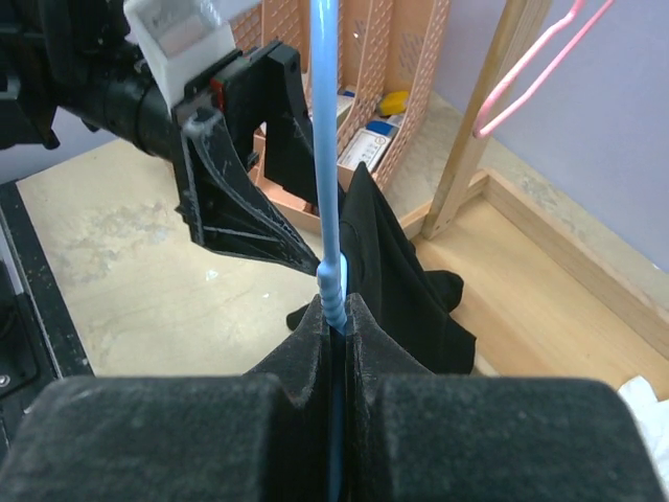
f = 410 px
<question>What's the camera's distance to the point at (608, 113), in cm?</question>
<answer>53.9 cm</answer>
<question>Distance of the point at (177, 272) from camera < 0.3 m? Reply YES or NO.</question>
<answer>NO</answer>
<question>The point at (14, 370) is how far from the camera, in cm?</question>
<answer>48.6 cm</answer>
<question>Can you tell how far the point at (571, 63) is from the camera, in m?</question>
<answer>0.548 m</answer>
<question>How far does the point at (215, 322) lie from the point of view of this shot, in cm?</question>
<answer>53.1 cm</answer>
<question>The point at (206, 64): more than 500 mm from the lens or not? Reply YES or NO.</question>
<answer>NO</answer>
